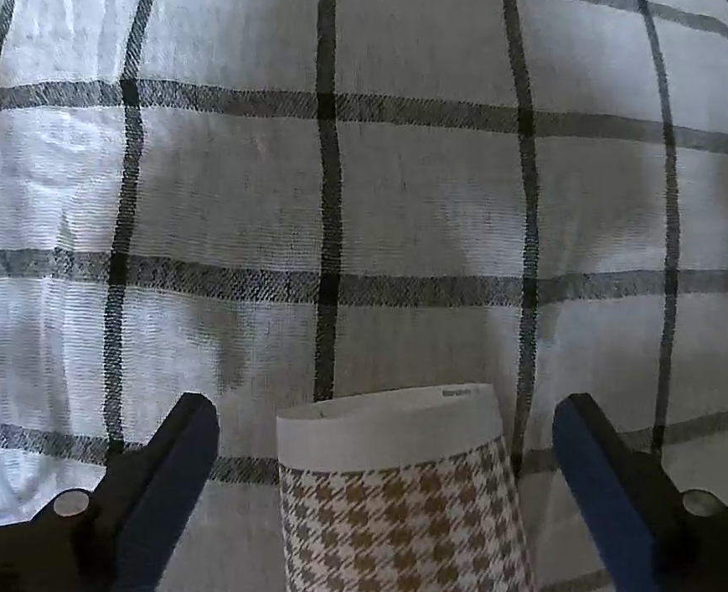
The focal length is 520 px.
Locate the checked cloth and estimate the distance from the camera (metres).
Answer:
[392,73], 0.143 metres

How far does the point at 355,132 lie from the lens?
142 mm

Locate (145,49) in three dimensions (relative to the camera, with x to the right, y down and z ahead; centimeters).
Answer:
(-6.7, -7.3, 13.2)

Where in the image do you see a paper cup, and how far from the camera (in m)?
[417,576], 0.088 m

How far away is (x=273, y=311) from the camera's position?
0.139 metres

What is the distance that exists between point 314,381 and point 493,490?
0.061m

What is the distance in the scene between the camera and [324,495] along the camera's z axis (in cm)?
9.5

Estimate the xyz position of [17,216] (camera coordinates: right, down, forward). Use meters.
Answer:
(-0.104, -0.022, 0.128)

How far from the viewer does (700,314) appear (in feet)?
0.518

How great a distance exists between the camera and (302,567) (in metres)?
0.098

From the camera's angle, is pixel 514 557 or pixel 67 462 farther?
pixel 67 462

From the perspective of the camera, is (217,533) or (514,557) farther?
(217,533)

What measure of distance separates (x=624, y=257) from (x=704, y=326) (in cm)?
4.6

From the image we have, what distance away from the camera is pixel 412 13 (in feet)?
0.471

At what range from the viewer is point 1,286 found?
5.01 inches

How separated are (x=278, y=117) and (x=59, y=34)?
0.081 meters

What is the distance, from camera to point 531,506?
149 millimetres

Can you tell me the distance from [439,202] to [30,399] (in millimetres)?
136
